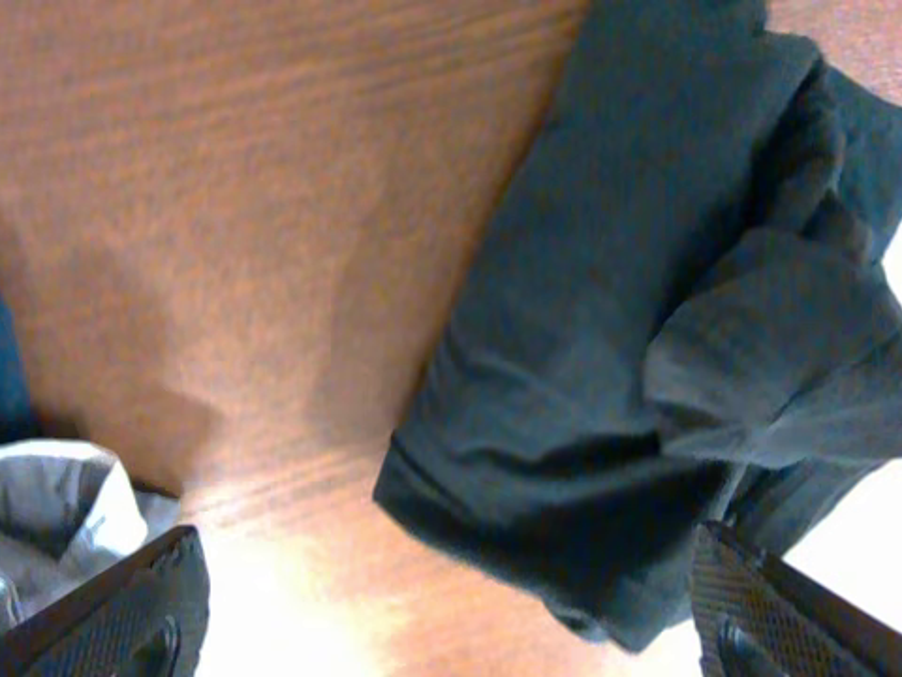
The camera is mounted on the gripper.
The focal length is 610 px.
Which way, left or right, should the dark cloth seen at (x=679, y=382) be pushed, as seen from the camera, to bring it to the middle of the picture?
left
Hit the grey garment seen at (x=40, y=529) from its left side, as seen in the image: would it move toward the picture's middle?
yes
